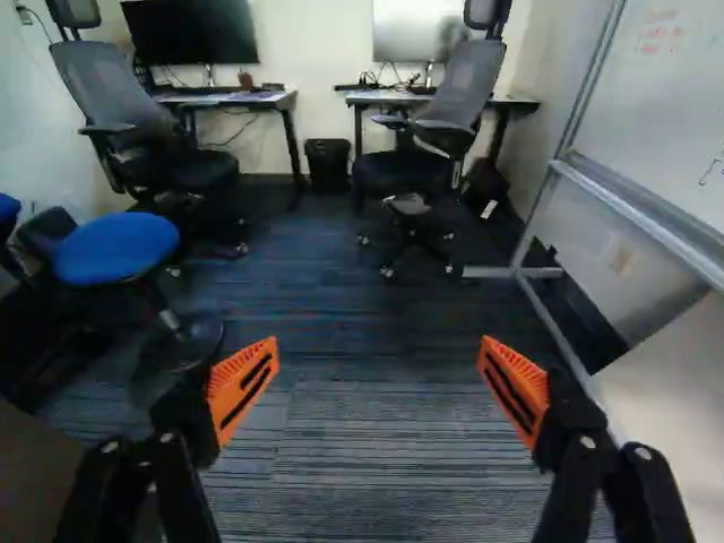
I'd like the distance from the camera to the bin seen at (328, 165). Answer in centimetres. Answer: Around 222 cm.
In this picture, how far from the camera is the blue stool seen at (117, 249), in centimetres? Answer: Around 76 cm.
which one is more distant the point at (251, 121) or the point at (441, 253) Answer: The point at (251, 121).
